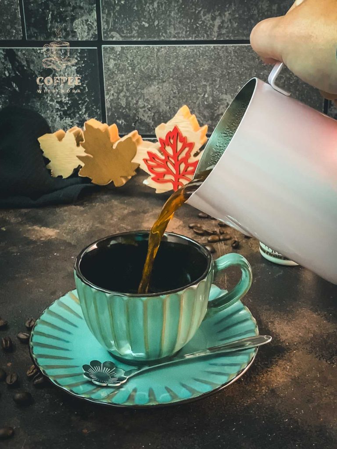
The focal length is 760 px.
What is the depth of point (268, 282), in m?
0.675
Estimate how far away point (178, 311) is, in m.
0.503
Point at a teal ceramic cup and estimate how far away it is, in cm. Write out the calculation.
Position in the image: (165, 296)
Opposite edges: (80, 301), (251, 279)
Apparent span = sqrt((251 - 80)^2 + (301 - 279)^2) = 172 px
Physical span ≈ 11.8 cm
Depth = focal length * physical span / apparent span = 760 * 11.8 / 172 = 52.1 cm
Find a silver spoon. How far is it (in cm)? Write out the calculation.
Position in the image: (123, 375)
Opposite edges: (86, 377), (270, 338)
Apparent span = sqrt((270 - 86)^2 + (377 - 338)^2) = 188 px
Physical span ≈ 12.8 cm
Depth = focal length * physical span / apparent span = 760 * 12.8 / 188 = 51.7 cm
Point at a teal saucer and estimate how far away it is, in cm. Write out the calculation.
Position in the image: (152, 386)
Opposite edges: (31, 353), (252, 360)
Apparent span = sqrt((252 - 31)^2 + (360 - 353)^2) = 221 px
Physical span ≈ 15.2 cm
Depth = focal length * physical span / apparent span = 760 * 15.2 / 221 = 52.3 cm
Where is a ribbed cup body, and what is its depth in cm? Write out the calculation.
Position in the image: (145, 319)
Opposite edges: (87, 323), (204, 315)
Apparent span = sqrt((204 - 87)^2 + (323 - 315)^2) = 117 px
Physical span ≈ 7.8 cm
Depth = focal length * physical span / apparent span = 760 * 7.8 / 117 = 50.7 cm
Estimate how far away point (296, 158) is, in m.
0.482
